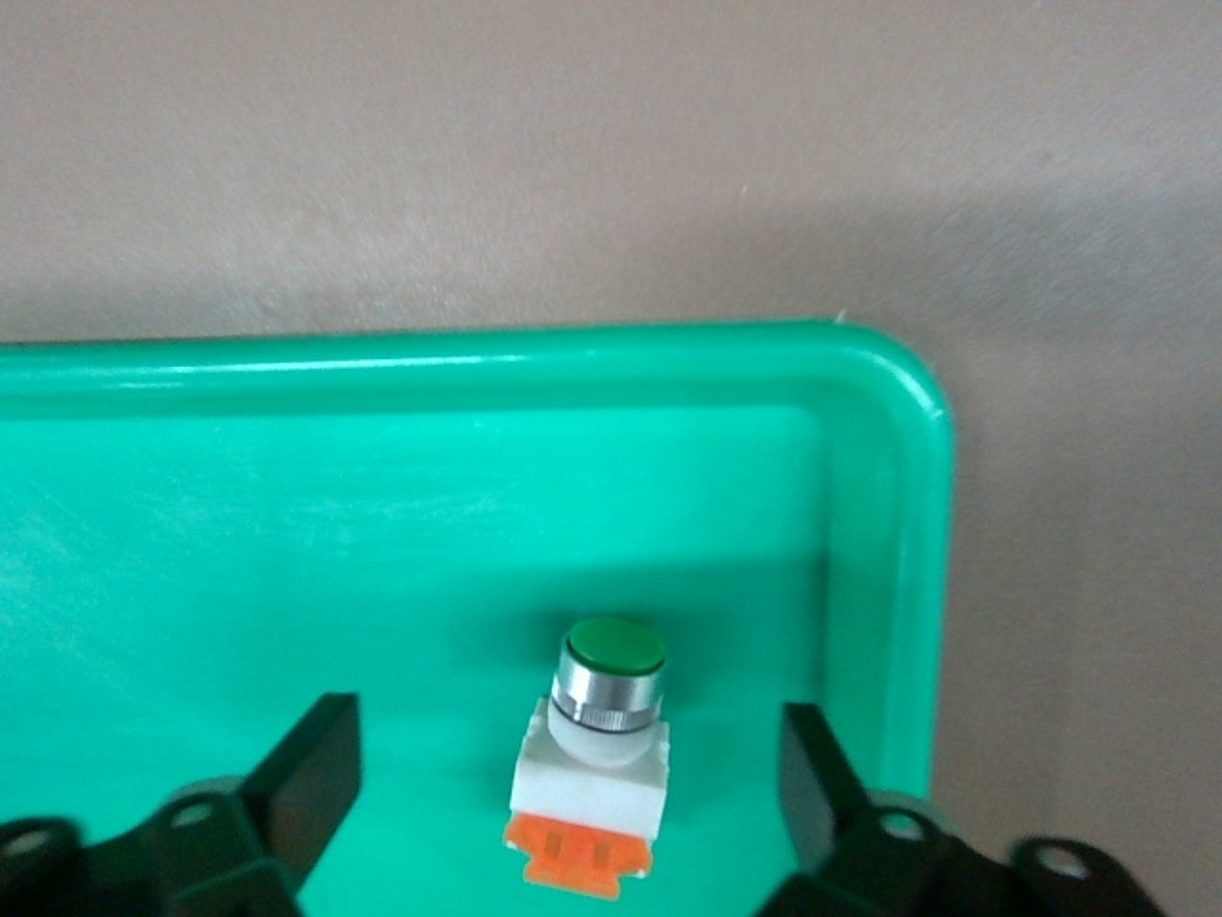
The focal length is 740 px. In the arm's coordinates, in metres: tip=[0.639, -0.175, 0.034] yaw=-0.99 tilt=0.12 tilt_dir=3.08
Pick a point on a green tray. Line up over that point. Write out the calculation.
Green tray: at (252, 526)
Going straight down, the gripper lands at: (575, 725)
Error right in the image ≈ -0.090 m
Error up in the image ≈ 0.040 m
Image right, in the arm's axes = (cos(yaw), sin(yaw)) = (cos(-0.99), sin(-0.99)) = (0.549, -0.836)
Image up, in the arm's axes = (-sin(yaw), cos(yaw)) = (0.836, 0.549)
Move = error right · image right + error up · image up = -0.090 · (0.549, -0.836) + 0.040 · (0.836, 0.549) = (-0.016, 0.097) m
Goal = tip + move = (0.639, -0.175) + (-0.016, 0.097) = (0.623, -0.078) m
Distance to move = √((-0.016)² + 0.097²) = 0.098 m
Lined up already (within 0.02 m)? 0.098 ≥ 0.02, so no
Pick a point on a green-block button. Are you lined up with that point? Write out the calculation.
Green-block button: at (608, 644)
Going straight down, the gripper lands at: (575, 725)
Error right in the image ≈ 0.007 m
Error up in the image ≈ 0.014 m
Image right, in the arm's axes = (cos(yaw), sin(yaw)) = (cos(-0.99), sin(-0.99)) = (0.549, -0.836)
Image up, in the arm's axes = (-sin(yaw), cos(yaw)) = (0.836, 0.549)
Move = error right · image right + error up · image up = 0.007 · (0.549, -0.836) + 0.014 · (0.836, 0.549) = (0.016, 0.002) m
Goal = tip + move = (0.639, -0.175) + (0.016, 0.002) = (0.655, -0.173) m
Distance to move = √(0.016² + 0.002²) = 0.016 m
Lined up (within 0.02 m)? 0.016 < 0.02, so yes
